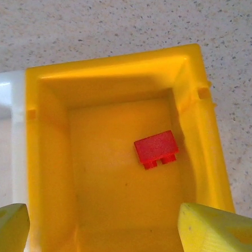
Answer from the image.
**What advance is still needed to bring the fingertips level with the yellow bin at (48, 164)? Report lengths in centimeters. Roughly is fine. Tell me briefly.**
Approximately 6 cm.

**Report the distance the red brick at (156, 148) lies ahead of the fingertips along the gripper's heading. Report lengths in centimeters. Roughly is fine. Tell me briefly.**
I'd say 9 cm.

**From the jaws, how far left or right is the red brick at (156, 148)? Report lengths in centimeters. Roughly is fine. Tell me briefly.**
Roughly 4 cm right for the red brick at (156, 148).

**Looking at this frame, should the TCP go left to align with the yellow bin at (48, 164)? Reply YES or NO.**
YES

